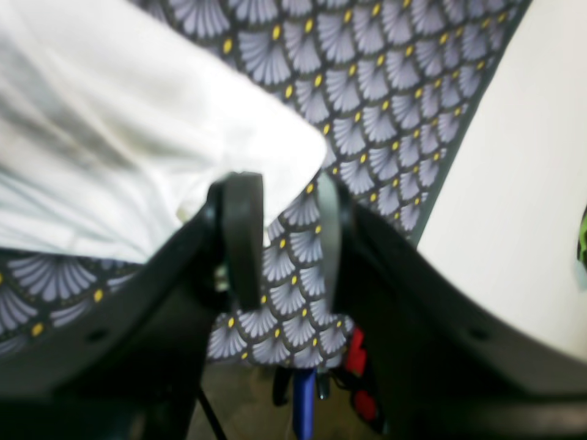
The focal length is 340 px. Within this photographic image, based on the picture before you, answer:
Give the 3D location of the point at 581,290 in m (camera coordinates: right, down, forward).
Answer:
(0.535, 0.131, 0.624)

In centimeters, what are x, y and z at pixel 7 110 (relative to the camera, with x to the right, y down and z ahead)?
(-11.0, -4.2, 12.5)

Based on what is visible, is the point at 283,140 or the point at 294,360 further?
the point at 294,360

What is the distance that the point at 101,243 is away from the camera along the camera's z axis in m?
0.158

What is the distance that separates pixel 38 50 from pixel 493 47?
31.0cm

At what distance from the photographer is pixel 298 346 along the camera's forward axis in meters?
0.248

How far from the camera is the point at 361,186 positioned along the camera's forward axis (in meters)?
0.242

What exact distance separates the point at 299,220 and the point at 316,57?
99 mm

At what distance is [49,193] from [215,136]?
7.5 centimetres

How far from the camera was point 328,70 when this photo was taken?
203 millimetres

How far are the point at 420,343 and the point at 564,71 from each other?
447 mm

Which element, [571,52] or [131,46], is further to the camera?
[571,52]

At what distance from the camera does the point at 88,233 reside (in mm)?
154

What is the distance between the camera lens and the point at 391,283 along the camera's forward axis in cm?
7.0

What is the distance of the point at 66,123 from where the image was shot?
133 mm

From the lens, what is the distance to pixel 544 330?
565 millimetres

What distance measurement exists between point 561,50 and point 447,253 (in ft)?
0.820

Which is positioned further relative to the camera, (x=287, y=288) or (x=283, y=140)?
(x=287, y=288)

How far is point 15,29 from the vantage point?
0.117 metres

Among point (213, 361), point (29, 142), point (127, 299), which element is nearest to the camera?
point (127, 299)

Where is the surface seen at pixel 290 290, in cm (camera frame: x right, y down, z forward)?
(-0.2, 4.9, 23.2)

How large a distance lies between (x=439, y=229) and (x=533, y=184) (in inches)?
7.08

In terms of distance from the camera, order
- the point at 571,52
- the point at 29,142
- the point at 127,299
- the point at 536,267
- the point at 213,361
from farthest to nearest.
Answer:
1. the point at 536,267
2. the point at 571,52
3. the point at 213,361
4. the point at 29,142
5. the point at 127,299
